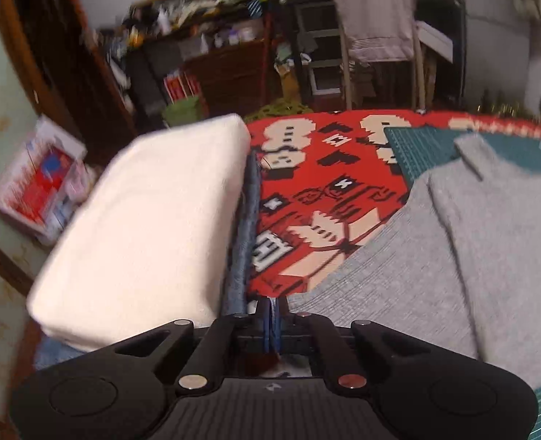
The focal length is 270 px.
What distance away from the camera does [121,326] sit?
0.369 feet

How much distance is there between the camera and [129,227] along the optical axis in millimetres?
158

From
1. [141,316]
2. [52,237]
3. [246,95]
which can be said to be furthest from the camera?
[246,95]

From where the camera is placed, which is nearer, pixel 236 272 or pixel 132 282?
pixel 132 282

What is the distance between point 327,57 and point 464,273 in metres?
1.770

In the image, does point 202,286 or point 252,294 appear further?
point 252,294

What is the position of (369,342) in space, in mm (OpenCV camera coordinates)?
(32, 39, 77)

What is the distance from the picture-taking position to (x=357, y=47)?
888 millimetres

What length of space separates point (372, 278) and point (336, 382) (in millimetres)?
125

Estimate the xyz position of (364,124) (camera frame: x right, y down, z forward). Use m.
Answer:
(0.124, -0.129, 0.332)

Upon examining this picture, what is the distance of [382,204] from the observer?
22.4 cm

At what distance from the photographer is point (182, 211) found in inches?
6.25

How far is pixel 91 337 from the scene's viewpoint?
0.375ft

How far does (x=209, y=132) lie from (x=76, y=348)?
0.684ft

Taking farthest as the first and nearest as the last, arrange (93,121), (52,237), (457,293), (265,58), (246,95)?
(93,121), (246,95), (265,58), (52,237), (457,293)

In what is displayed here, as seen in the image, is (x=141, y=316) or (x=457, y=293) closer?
(x=141, y=316)

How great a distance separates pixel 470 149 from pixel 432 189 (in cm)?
8.3

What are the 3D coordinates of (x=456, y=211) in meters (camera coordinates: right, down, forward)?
(0.156, -0.010, 0.189)

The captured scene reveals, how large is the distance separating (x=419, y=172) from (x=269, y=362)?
222 mm

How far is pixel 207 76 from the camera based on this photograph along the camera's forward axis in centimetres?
152.5

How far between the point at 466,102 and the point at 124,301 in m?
1.772

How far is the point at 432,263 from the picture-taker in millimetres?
165

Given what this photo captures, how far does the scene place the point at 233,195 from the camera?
0.191 metres
